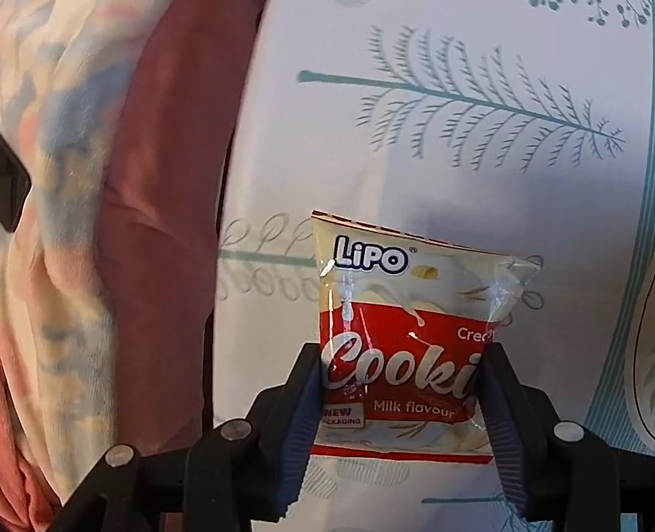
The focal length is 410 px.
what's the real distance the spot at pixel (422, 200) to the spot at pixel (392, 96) About 0.050 metres.
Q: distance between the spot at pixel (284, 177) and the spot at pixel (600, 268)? Roughly 0.164 metres in a straight line.
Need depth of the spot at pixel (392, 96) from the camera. Roughly 0.170 metres from the viewpoint.
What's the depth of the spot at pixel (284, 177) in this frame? I'd estimate 0.181 metres.
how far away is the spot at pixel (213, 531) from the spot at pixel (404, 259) It comes to 0.075 metres.
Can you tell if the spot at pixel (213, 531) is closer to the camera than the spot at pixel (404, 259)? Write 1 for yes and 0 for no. 1
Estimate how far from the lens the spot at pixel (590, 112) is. The depth is 0.160 metres.
